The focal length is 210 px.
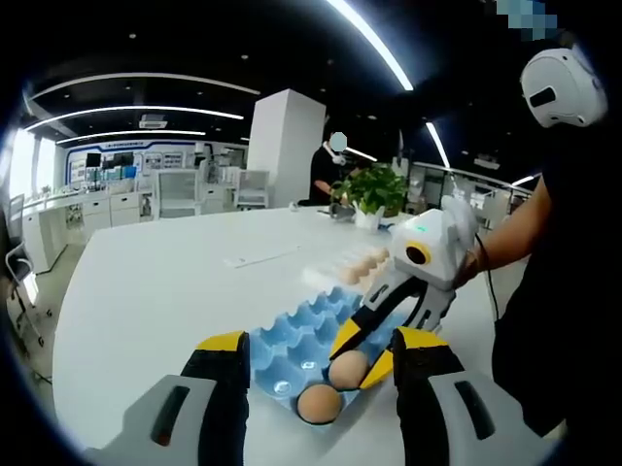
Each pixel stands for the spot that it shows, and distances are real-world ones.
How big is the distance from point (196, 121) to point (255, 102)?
247.6 centimetres

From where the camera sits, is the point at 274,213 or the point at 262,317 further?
the point at 274,213

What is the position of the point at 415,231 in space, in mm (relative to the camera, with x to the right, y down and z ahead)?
(88, -4, 173)

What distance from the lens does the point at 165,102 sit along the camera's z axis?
3.035 metres

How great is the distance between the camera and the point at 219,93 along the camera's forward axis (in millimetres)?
3258

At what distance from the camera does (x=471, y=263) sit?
20.7cm

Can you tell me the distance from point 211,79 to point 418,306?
14.258 ft

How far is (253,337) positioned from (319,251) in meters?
0.427

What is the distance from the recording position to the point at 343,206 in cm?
118.3

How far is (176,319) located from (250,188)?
9.710 ft

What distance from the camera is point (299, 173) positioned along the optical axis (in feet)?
11.765

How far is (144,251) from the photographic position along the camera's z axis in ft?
1.436

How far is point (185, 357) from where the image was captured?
0.190 metres

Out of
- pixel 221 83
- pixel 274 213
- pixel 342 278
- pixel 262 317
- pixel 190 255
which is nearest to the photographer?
pixel 262 317

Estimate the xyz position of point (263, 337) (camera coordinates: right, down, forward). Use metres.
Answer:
(-0.069, 0.128, 0.232)

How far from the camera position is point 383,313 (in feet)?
0.693

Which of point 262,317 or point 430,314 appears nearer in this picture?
point 430,314
